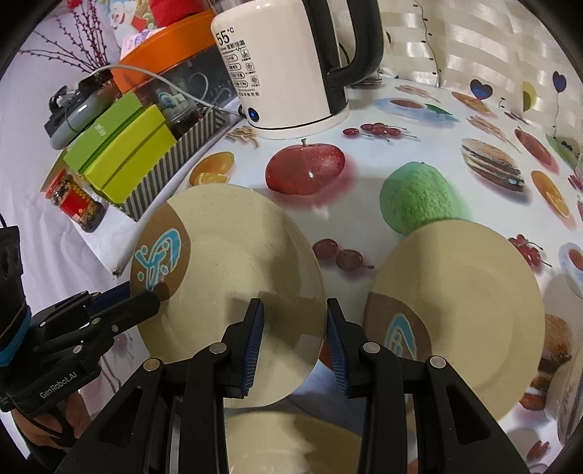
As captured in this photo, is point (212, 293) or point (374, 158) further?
point (374, 158)

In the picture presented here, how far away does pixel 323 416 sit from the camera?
113 mm

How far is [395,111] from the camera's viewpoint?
24.2cm

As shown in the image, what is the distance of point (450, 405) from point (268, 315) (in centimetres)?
10.4

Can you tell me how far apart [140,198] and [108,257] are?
0.106 meters

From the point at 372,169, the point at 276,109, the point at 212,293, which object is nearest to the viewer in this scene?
the point at 212,293

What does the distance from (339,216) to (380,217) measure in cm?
3.4

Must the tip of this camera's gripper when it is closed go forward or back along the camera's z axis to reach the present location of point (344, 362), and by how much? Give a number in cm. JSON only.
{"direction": "back", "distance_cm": 5.5}

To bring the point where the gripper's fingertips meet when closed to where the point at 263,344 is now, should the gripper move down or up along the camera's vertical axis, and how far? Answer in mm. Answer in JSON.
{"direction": "down", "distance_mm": 19}

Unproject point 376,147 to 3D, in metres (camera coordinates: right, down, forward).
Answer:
(0.091, -0.107, 0.212)

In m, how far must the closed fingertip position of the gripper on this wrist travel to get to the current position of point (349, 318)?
0.042

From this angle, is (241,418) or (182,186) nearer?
(241,418)

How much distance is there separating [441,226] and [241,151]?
0.242 meters

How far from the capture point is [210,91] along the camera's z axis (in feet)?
1.124

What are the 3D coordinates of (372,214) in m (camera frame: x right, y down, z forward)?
(0.067, -0.027, 0.174)

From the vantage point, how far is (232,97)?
39.5 cm

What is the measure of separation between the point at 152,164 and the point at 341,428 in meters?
0.393

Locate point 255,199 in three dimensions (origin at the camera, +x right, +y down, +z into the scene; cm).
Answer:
(-2.0, -2.7, 12.3)

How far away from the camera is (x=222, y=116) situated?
32.6 centimetres

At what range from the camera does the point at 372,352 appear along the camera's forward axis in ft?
0.242

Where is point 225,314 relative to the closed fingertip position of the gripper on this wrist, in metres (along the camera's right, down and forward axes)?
(-0.043, 0.006, 0.005)

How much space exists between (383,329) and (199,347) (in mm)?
117

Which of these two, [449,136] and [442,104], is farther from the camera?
[442,104]

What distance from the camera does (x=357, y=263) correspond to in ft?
0.520

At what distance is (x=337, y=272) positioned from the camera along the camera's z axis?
159mm

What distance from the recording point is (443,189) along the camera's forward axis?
16.7cm

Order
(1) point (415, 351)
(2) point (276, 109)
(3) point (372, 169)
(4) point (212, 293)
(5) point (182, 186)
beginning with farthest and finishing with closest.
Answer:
(5) point (182, 186) → (2) point (276, 109) → (3) point (372, 169) → (4) point (212, 293) → (1) point (415, 351)
